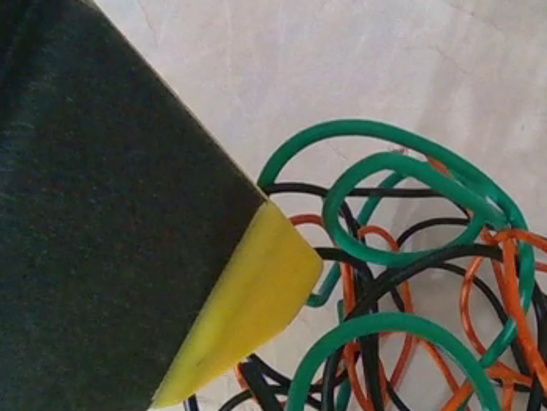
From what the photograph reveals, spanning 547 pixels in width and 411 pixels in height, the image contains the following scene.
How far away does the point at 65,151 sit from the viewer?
7.0 cm

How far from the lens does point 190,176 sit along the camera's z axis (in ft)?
0.258

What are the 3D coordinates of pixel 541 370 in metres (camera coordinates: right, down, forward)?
(0.056, 0.035, 0.123)

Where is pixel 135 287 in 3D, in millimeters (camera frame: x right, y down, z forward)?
(-17, 11, 80)

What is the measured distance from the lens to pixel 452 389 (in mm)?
143

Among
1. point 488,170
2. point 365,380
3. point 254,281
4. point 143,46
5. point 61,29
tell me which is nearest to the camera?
point 61,29

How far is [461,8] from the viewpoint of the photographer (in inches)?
6.97

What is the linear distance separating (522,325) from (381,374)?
1.44 inches

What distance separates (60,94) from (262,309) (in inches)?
1.77

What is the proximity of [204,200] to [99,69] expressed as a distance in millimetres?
21

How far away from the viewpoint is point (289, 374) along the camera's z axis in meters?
0.158

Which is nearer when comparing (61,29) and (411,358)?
(61,29)

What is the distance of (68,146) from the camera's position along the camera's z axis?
70 millimetres

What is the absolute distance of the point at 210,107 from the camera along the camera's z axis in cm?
19.7

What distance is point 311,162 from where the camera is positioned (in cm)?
17.8

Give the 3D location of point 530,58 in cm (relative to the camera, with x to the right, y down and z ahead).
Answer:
(7.1, -4.0, 16.4)

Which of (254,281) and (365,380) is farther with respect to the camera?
(365,380)

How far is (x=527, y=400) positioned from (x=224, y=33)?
143mm

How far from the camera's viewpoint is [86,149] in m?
0.071

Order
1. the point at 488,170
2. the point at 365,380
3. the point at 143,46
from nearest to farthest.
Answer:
the point at 365,380 → the point at 488,170 → the point at 143,46

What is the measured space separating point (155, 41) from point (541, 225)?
139mm

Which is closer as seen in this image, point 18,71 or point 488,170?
point 18,71

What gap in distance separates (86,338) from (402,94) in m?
0.123
